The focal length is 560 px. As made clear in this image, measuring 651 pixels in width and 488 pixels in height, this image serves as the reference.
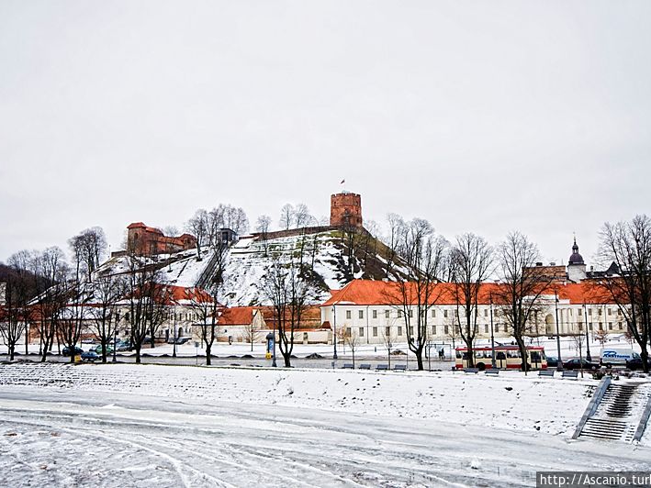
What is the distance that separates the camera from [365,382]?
3106 cm

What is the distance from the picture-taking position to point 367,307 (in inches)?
3059

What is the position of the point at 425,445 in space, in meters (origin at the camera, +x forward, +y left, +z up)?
(20.96, -3.76, -7.58)

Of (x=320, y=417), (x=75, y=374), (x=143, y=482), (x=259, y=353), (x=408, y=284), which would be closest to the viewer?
(x=143, y=482)

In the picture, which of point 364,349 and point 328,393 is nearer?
point 328,393

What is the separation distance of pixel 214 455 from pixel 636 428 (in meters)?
15.8

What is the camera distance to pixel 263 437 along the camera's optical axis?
2272cm

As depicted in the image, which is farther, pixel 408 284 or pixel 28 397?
pixel 408 284

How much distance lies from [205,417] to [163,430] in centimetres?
287

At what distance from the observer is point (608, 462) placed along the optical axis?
1771 centimetres

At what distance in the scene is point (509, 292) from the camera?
41.3m

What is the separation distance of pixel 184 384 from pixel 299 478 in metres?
21.1

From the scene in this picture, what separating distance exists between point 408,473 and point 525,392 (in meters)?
11.2

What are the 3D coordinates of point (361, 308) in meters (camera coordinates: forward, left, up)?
(77.52, -4.98, -9.01)

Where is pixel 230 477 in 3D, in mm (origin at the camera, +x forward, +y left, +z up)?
(17150, 2922, -7163)

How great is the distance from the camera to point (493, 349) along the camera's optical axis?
41509 millimetres

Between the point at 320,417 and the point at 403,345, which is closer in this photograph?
the point at 320,417

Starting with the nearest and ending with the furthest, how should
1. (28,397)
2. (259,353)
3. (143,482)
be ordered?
1. (143,482)
2. (28,397)
3. (259,353)

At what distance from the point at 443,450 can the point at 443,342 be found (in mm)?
53893

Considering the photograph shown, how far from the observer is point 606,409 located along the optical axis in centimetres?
2317

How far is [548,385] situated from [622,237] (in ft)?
55.2

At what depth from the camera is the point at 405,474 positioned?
674 inches

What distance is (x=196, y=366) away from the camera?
39770 mm
